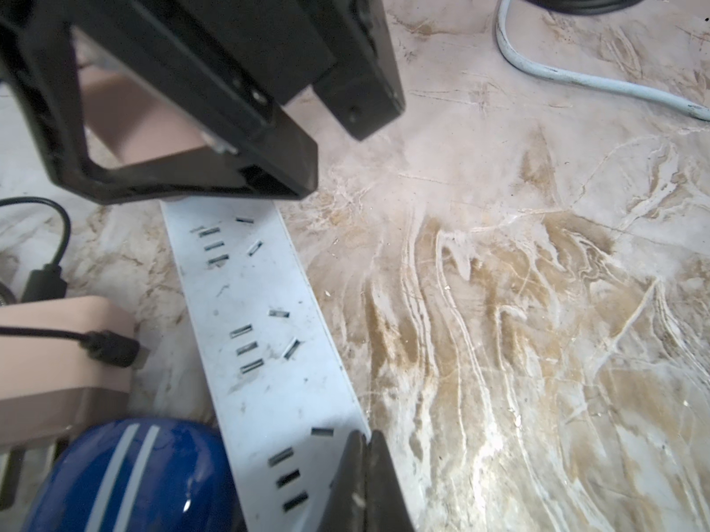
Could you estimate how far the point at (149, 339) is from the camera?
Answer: 0.130 m.
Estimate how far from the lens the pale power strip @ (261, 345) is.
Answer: 0.109 m.
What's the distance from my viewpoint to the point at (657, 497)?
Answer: 0.121 m.
